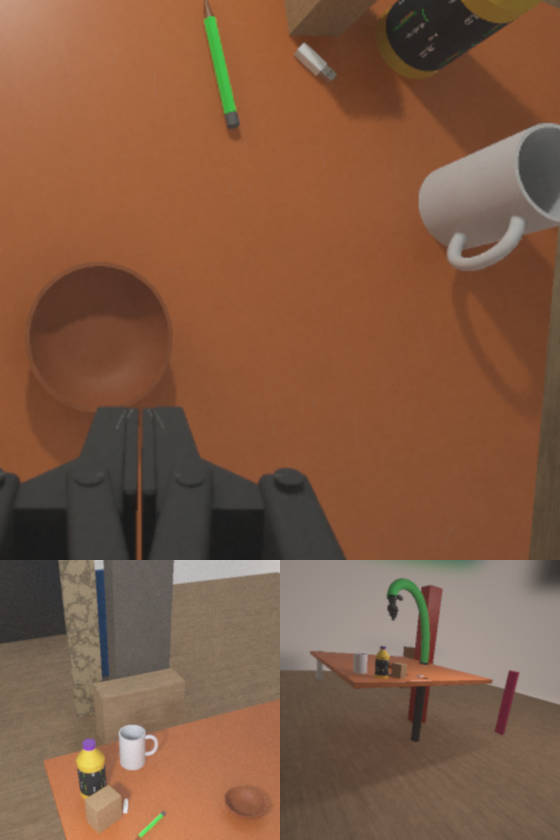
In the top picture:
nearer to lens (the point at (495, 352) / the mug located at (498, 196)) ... mug located at (498, 196)
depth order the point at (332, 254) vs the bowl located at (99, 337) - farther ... point at (332, 254)
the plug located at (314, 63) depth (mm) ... 530
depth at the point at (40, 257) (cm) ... 42.5
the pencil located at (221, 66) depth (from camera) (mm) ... 494
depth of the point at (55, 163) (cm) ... 43.8
